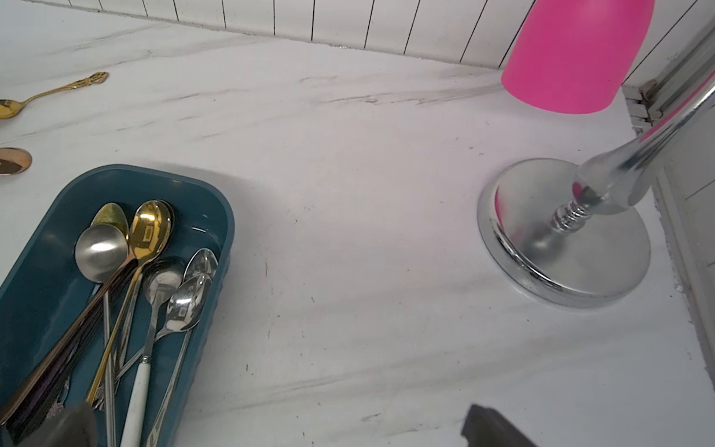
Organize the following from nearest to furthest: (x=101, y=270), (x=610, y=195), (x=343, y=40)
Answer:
(x=101, y=270) < (x=610, y=195) < (x=343, y=40)

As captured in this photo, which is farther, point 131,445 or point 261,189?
point 261,189

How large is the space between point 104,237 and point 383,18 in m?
0.43

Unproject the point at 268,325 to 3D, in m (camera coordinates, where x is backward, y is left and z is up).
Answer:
(-0.346, 0.083, -0.086)

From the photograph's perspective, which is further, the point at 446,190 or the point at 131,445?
the point at 446,190

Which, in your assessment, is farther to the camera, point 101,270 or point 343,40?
point 343,40

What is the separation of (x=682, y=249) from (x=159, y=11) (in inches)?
28.05

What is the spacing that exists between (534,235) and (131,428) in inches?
15.24

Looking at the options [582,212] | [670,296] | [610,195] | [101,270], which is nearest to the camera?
[101,270]

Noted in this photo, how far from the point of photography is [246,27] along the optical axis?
54.7 centimetres

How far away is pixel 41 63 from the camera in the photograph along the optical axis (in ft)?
1.47

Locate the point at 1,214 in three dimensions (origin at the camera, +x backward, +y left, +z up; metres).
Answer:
(-0.344, 0.377, 0.008)

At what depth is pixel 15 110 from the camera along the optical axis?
1.311ft

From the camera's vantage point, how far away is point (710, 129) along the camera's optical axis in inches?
20.82

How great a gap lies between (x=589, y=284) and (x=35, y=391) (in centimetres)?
48.0

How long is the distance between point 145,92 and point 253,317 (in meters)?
0.32

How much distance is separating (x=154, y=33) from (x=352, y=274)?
43.4cm

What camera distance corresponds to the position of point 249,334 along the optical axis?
13.35 inches

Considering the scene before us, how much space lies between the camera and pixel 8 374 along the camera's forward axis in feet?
0.87

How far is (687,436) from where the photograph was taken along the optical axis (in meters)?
0.37

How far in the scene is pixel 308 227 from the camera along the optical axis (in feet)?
1.31

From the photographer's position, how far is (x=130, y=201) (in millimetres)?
347

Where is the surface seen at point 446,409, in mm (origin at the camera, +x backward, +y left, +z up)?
(-342, -66, -140)
